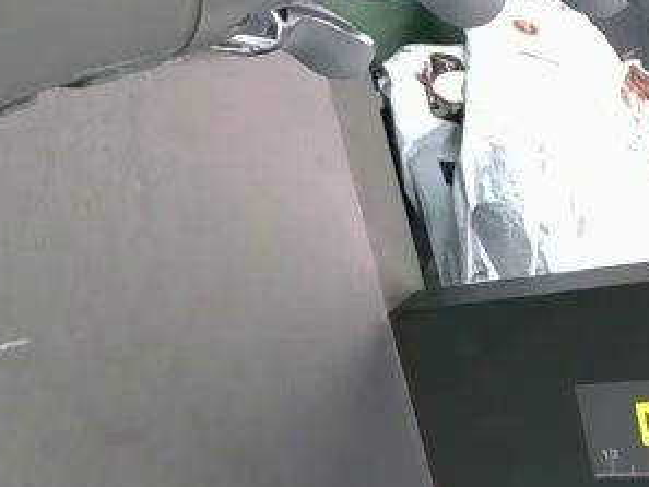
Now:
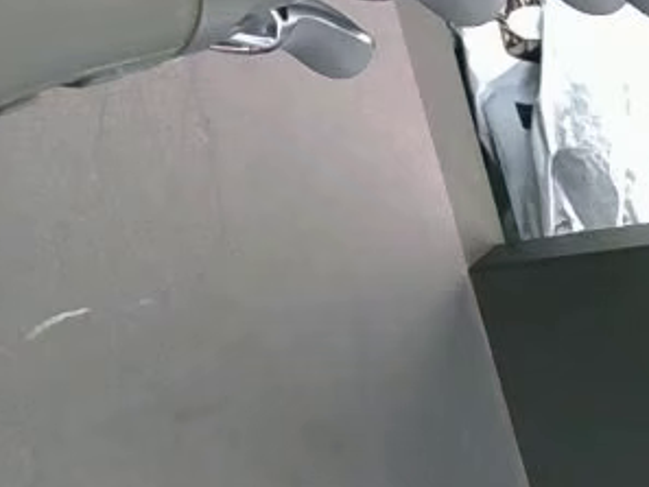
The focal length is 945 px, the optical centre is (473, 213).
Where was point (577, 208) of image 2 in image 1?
[494, 259]
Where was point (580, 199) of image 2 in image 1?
[496, 251]
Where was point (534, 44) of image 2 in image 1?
[457, 107]
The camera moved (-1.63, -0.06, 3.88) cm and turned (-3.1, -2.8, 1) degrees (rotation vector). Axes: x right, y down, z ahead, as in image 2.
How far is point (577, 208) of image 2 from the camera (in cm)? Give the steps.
Same point in image 1: (494, 259)
Lens distortion: small
With the camera's turn undone = (494, 259) rotated by (3.1, 2.8, -1) degrees = (541, 207)
Disparity in x = 541 - 577 = -36 px
Pixels from centre = 541 - 473 = 68 px
Depth = (focal length * move right - pixels from centre * move ahead) / disparity = (945 * (-1.63) - 68 * 3.88) / (-36) = (-1540.35 - 263.84) / (-36) = -1804.19 / (-36) = 50.1 cm
